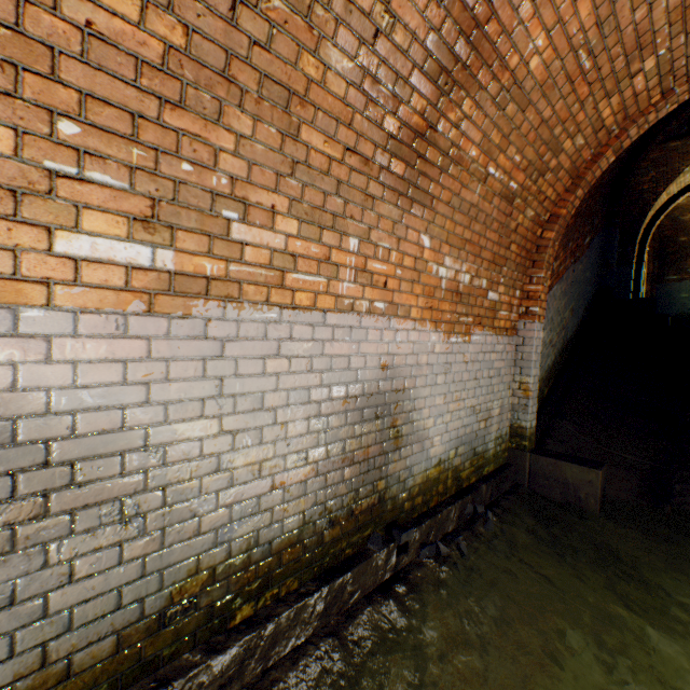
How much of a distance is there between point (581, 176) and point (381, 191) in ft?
9.69

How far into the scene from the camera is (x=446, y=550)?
2.80 meters

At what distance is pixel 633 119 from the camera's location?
3.47m

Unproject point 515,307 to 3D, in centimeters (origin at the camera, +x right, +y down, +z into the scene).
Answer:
(205, -45, 414)

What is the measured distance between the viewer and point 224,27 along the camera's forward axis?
1.39m

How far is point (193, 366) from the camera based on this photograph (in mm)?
1543

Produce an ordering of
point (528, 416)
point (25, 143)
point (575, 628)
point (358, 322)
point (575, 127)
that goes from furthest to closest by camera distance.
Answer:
1. point (528, 416)
2. point (575, 127)
3. point (575, 628)
4. point (358, 322)
5. point (25, 143)

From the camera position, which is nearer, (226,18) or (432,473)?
(226,18)

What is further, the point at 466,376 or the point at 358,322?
the point at 466,376

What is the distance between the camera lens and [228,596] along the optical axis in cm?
174

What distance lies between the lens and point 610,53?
106 inches

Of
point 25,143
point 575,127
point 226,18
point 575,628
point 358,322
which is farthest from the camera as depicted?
point 575,127

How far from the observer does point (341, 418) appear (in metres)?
2.22

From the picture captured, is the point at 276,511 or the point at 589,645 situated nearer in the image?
the point at 276,511

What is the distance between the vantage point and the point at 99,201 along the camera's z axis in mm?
1249

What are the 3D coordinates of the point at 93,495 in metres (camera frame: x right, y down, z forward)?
(-0.96, 0.57, 1.32)

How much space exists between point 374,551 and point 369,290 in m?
1.81

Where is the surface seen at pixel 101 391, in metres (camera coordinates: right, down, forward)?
(-0.92, 0.18, 1.31)

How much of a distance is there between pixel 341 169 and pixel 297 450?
1.63 metres

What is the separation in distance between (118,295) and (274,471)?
1153 mm

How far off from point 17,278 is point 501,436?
4429mm

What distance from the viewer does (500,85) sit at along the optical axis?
2.44 metres

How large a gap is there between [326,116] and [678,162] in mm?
12355
